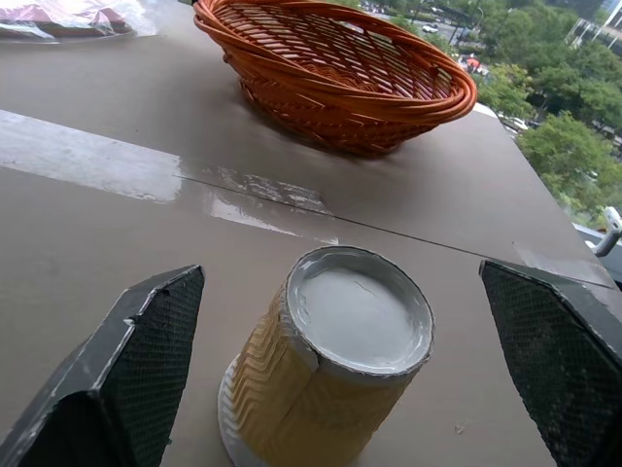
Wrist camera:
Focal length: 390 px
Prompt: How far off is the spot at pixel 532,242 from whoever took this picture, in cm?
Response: 30.9 centimetres

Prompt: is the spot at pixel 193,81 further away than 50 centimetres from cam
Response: No

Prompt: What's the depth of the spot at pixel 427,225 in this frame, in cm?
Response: 28.5 centimetres

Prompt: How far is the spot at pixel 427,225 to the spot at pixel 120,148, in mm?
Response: 223 millimetres

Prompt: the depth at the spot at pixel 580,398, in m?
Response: 0.066 metres

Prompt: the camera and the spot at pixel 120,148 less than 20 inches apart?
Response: Yes

